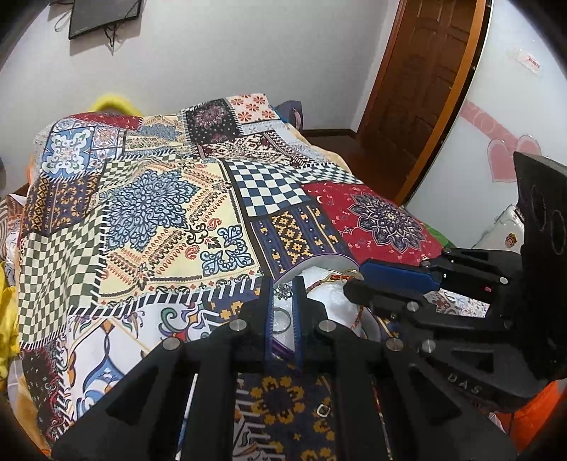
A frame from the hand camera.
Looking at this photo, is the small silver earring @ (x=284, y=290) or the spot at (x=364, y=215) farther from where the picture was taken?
the spot at (x=364, y=215)
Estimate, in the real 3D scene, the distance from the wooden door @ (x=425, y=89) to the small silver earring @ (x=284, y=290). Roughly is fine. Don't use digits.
one hundred eighty-three centimetres
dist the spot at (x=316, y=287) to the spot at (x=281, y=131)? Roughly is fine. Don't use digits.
fifty centimetres
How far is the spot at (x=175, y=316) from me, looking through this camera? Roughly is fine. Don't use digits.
fifteen centimetres
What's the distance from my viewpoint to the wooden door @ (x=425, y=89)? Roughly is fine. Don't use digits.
one hundred fourteen centimetres
